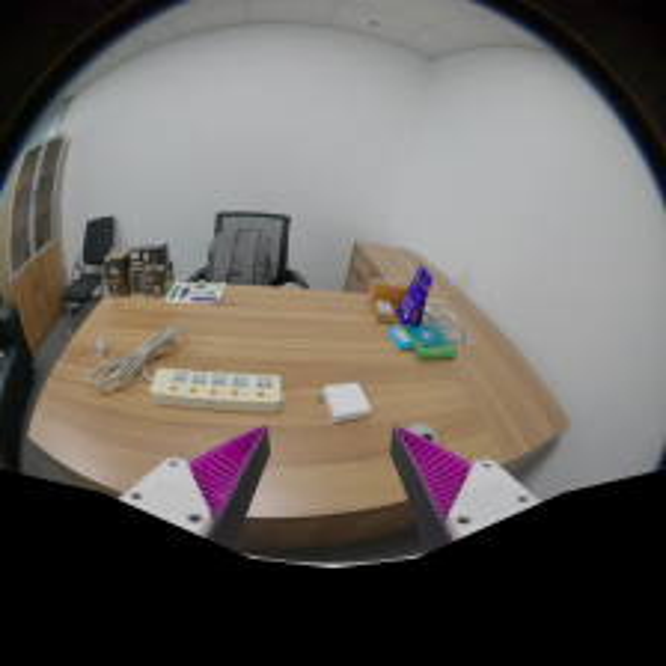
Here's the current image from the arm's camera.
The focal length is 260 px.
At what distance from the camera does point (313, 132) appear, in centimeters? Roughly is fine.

~139 centimeters

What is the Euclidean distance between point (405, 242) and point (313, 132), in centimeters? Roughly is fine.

~108 centimeters

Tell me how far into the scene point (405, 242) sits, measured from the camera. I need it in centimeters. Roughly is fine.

~186 centimeters

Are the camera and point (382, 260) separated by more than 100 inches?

no

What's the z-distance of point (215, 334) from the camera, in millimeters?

~620 millimeters

